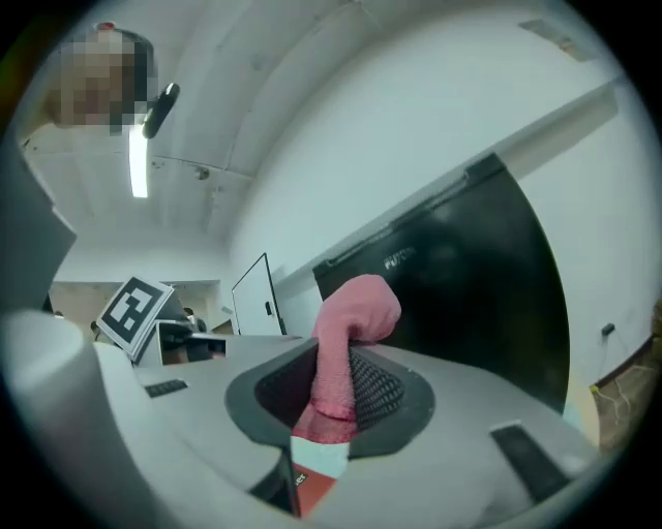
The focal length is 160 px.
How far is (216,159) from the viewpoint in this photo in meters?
1.435

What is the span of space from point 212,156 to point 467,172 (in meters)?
2.317

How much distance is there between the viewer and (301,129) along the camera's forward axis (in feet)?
4.006

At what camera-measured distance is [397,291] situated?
220mm

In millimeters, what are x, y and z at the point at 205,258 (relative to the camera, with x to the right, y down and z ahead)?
(-2395, -55, 2468)

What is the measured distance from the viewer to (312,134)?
1109mm

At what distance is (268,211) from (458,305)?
1715mm

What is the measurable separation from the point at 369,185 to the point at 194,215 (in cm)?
303.6

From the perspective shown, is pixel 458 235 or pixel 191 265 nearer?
pixel 458 235

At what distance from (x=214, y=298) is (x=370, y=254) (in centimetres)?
391.3

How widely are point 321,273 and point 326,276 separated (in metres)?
0.016

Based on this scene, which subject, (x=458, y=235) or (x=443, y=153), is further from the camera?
(x=443, y=153)

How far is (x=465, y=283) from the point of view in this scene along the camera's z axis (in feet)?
0.522

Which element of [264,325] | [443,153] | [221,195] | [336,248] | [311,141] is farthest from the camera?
[221,195]

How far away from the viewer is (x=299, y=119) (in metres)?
1.257

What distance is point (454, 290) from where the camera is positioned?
16.8 cm

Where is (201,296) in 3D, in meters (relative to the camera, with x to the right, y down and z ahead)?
(-3.364, 0.881, 3.264)

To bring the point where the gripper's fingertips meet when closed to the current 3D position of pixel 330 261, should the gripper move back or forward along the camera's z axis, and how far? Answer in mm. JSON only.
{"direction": "forward", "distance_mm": 202}

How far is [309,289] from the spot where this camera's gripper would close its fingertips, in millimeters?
1231

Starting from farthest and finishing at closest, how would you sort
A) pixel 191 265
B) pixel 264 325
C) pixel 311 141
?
pixel 191 265, pixel 264 325, pixel 311 141

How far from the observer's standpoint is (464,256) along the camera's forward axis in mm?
160

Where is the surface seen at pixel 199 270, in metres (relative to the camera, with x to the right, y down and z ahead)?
(-2.421, 0.154, 2.329)

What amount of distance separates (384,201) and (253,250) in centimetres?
159.9

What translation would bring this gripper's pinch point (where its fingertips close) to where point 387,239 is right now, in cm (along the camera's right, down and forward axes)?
(9.1, -8.7, 12.2)

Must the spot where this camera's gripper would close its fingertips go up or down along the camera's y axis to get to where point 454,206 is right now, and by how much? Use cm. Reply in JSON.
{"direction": "up", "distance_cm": 12.5}

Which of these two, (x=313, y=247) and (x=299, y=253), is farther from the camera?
(x=299, y=253)

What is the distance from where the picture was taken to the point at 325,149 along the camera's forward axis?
39.80 inches
